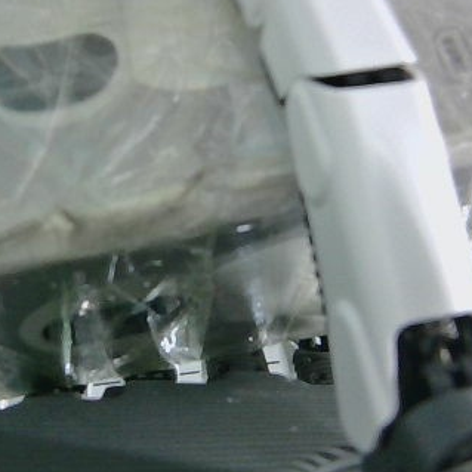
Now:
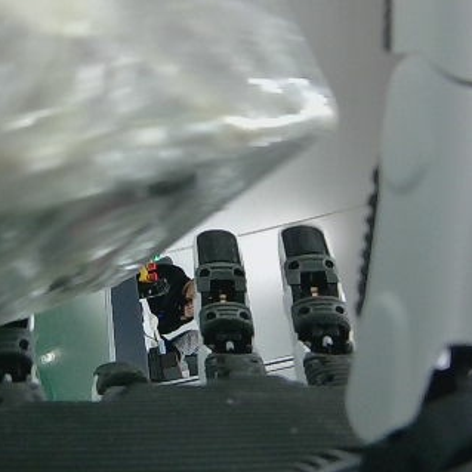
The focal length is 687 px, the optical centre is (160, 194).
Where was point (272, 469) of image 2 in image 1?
on the gripper
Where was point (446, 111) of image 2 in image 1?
moved
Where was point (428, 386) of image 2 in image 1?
on the gripper
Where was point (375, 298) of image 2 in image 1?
on the gripper
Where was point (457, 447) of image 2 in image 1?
on the gripper
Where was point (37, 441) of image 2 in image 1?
on the gripper
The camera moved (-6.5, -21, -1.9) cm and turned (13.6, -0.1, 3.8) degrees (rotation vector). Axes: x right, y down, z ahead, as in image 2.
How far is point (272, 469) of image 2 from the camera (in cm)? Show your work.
Same point in image 1: it moves with the camera, so can't triangulate
Estimated depth ≈ 7.6 cm
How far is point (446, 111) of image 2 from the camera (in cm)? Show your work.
Same point in image 1: it moved, so can't triangulate
Estimated depth ≈ 7.2 cm
